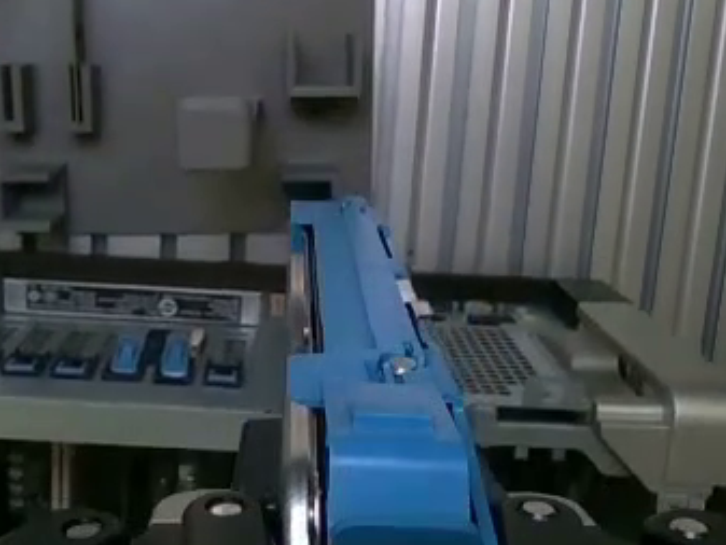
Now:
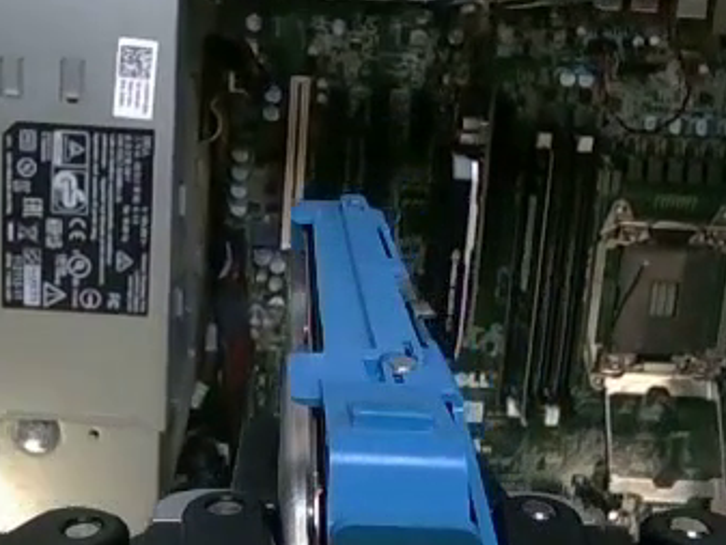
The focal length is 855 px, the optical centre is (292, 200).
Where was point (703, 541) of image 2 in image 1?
on the gripper
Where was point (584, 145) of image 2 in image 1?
hidden
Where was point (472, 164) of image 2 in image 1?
hidden
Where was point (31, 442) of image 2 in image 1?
out of view
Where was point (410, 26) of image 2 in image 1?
hidden
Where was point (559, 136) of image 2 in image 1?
hidden
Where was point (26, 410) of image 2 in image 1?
out of view
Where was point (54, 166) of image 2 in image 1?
out of view
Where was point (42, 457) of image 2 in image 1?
out of view
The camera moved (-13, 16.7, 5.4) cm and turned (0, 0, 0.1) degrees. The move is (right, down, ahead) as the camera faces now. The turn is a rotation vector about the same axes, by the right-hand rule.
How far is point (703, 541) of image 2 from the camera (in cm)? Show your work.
Same point in image 1: it moves with the camera, so can't triangulate
Depth ≈ 10.8 cm
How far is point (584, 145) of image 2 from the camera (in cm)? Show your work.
Same point in image 1: hidden, so can't triangulate
Depth ≈ 40.5 cm
